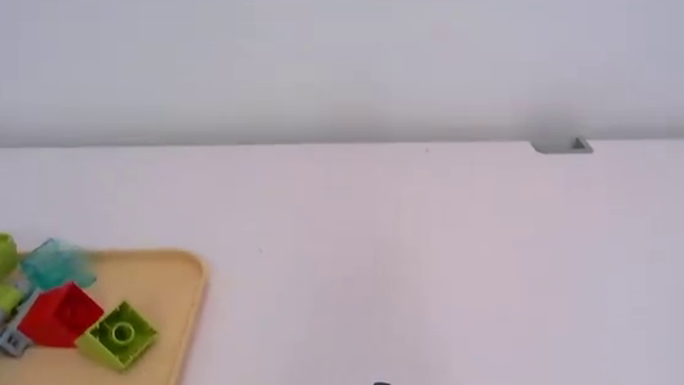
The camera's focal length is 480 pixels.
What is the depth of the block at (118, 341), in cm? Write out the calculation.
Physical size ~ 3.2 cm
Edge pixels: (99, 322), (135, 358)
Size in the image = sqrt((135 - 99)**2 + (358 - 322)**2) = 51 px
Depth = focal length * physical size / size in the image = 480 * 3.2 / 51 = 30.1 cm
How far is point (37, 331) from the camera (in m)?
0.305
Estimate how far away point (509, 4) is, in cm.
48.3
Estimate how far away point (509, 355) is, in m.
0.318
